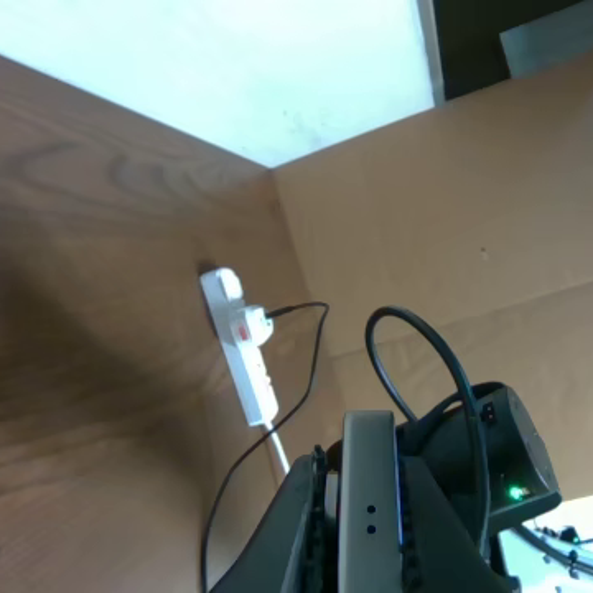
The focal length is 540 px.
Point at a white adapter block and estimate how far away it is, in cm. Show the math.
Position in the image: (244, 323)
Edge pixels: (225, 269), (275, 416)
Size in pixels = √((275 − 225)² + (416 − 269)²) = 155 px
True size ≈ 20.9 cm
Depth = focal length × true size ÷ size in pixels = 540 × 20.9 ÷ 155 = 72.8 cm
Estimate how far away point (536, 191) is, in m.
1.029
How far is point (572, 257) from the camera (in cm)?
102.3
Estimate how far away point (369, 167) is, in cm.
109.1
